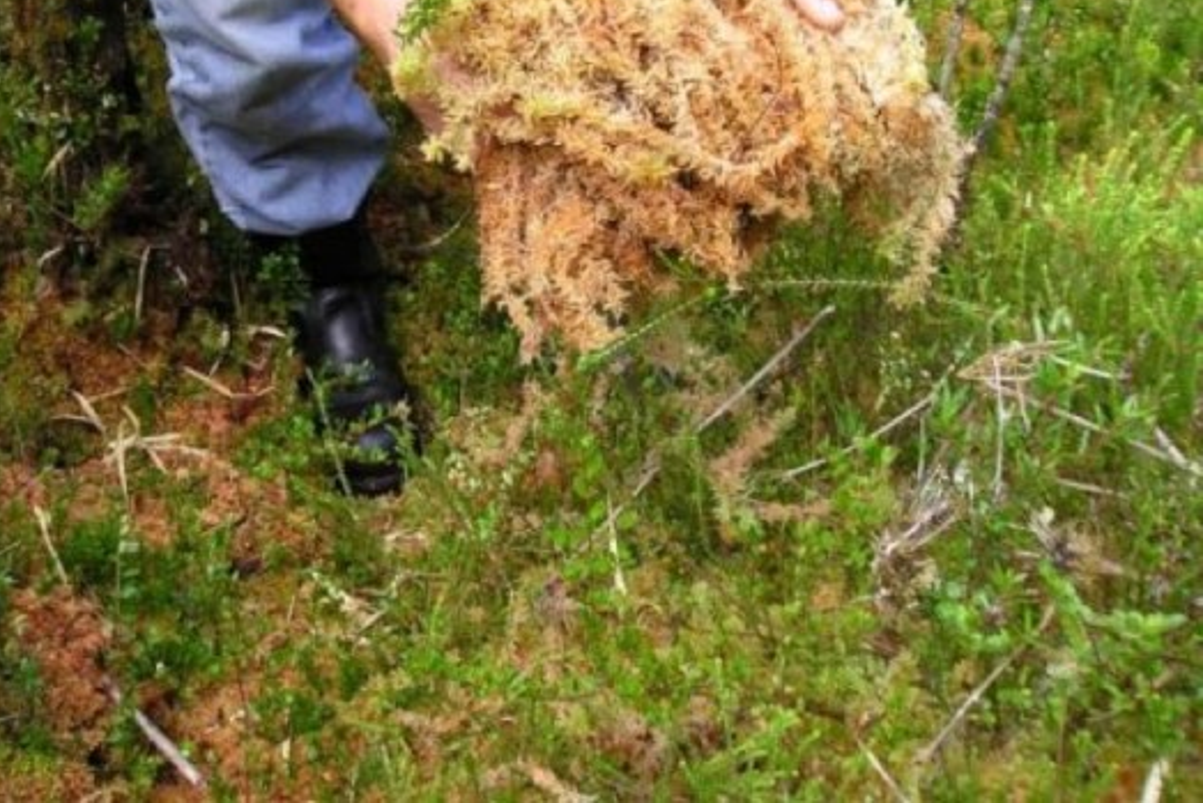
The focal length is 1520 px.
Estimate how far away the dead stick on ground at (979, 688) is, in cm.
197.5
